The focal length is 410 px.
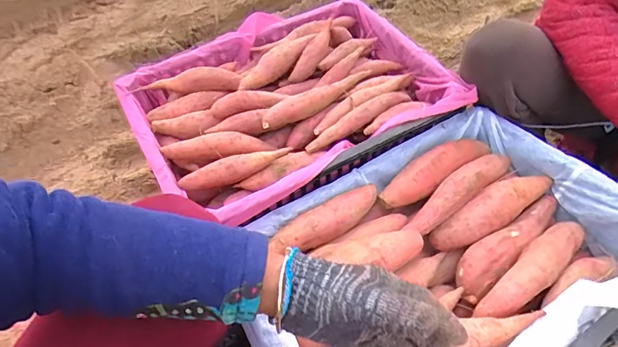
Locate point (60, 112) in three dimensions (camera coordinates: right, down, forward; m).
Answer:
(-0.644, -0.158, 1.063)

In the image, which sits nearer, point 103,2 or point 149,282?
point 149,282

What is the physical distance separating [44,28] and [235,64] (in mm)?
877

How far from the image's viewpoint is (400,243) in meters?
0.528

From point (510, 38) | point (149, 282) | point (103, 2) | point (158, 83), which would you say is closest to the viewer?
point (149, 282)

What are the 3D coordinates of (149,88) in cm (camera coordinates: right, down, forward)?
(-27.2, -14.4, 69.7)

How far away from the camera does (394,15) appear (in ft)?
4.341

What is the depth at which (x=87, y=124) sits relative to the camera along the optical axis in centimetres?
110.9

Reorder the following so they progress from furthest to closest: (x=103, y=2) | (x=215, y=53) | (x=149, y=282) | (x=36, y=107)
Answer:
(x=103, y=2) > (x=36, y=107) > (x=215, y=53) > (x=149, y=282)

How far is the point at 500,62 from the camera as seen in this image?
0.614 metres

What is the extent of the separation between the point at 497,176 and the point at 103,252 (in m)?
0.545

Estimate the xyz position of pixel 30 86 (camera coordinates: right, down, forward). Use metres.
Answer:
(-0.764, -0.239, 1.126)

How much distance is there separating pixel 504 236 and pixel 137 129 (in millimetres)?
564

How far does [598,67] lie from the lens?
57.8cm

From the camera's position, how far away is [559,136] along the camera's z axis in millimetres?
1078

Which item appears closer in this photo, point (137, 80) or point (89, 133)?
point (137, 80)

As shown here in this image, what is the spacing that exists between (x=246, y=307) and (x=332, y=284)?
0.069 m

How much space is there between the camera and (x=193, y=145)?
23.87 inches

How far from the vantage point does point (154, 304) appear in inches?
12.08

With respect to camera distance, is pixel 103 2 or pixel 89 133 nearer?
pixel 89 133

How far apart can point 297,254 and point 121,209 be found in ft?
0.464

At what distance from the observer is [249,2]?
62.81 inches

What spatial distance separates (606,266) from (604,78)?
0.853 ft
